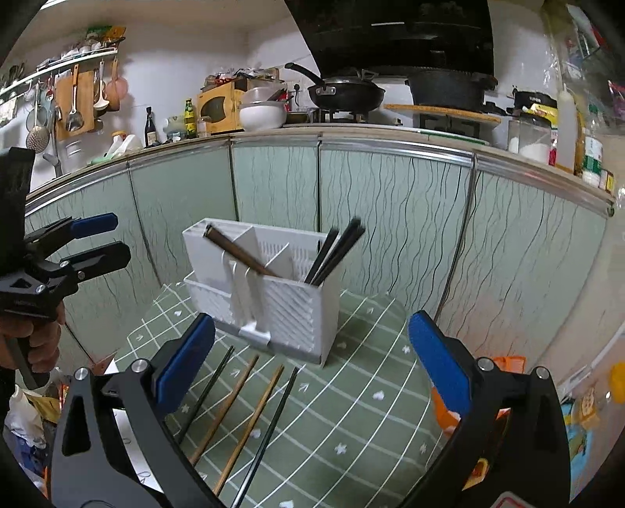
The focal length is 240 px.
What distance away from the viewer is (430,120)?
0.709 meters

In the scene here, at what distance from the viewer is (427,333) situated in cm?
9.1

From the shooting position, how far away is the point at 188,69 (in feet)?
3.370

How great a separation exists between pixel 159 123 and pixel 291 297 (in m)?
1.384

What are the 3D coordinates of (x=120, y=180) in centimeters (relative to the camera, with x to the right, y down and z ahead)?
(-63.2, -23.0, 58.7)

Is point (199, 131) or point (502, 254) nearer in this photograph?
point (502, 254)

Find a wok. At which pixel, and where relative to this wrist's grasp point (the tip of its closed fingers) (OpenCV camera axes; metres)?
(344, 93), offset (0.124, -0.610, 0.613)

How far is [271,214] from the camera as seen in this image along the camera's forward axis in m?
0.925

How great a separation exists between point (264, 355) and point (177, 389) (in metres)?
0.313

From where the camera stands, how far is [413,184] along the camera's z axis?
1.835 ft

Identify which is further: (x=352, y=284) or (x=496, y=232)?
(x=352, y=284)

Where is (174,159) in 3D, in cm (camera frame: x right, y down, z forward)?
(-49.9, -33.2, 73.6)

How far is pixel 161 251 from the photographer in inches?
31.48

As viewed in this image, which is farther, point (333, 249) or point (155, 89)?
point (155, 89)

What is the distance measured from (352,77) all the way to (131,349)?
3.431 feet

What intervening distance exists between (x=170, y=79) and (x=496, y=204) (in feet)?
5.379

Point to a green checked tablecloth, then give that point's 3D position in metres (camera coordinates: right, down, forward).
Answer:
(351, 390), at (0.059, 0.201, 0.296)

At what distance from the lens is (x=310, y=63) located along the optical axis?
1.095 meters

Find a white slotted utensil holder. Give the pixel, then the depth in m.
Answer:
(273, 296), 0.283 m

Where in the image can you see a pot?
(449, 90)

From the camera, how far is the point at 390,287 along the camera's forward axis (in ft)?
2.375
